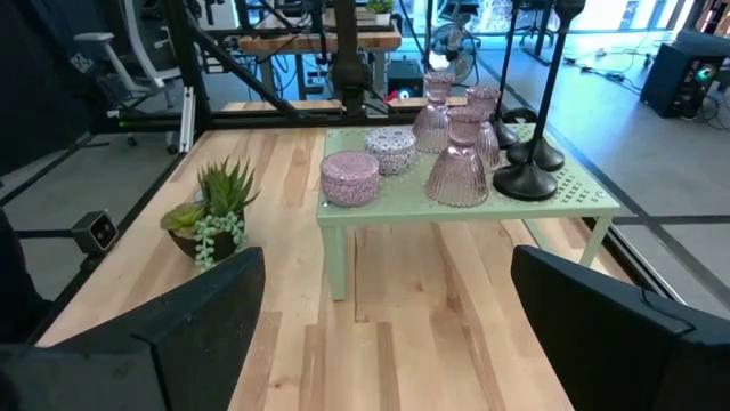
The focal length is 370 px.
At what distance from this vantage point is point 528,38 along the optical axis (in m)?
4.546

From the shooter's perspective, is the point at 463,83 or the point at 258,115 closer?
the point at 258,115

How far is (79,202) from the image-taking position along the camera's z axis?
2108 mm

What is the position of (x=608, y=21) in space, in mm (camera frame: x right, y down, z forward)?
(2611, -1951, 3876)

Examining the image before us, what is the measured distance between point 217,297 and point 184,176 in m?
0.717

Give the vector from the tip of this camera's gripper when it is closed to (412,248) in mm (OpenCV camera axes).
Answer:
(62, 45, 435)

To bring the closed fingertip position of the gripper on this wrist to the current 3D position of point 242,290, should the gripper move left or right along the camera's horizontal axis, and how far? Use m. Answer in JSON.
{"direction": "left", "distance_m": 0.039}

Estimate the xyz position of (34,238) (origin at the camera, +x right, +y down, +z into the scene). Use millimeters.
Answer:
(-1681, 169, 1873)

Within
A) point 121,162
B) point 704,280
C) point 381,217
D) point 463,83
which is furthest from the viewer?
point 463,83

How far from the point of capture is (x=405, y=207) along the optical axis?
394 millimetres

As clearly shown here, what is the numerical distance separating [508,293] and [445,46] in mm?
3422

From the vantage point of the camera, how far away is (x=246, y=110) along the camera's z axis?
959mm

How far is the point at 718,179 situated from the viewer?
214.4 centimetres

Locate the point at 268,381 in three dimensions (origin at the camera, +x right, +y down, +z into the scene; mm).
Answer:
(-97, 182, 379)

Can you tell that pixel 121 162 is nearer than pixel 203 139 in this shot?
No

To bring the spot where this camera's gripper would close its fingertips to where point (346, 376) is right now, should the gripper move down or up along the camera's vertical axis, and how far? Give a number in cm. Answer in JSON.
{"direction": "down", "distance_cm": 16.0}

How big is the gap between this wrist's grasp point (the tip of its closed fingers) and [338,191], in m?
0.273

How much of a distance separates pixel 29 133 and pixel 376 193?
9.748 feet

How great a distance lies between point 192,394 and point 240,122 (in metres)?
0.899

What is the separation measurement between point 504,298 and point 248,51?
1662 millimetres

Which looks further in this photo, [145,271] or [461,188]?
[145,271]

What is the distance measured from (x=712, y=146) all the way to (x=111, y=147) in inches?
165.00

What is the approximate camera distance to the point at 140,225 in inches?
23.32

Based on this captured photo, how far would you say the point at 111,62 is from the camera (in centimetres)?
229.9

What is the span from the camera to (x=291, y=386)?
376 millimetres

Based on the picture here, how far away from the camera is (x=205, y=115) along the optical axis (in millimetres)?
875

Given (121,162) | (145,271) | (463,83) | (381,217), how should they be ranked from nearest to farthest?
(381,217) < (145,271) < (121,162) < (463,83)
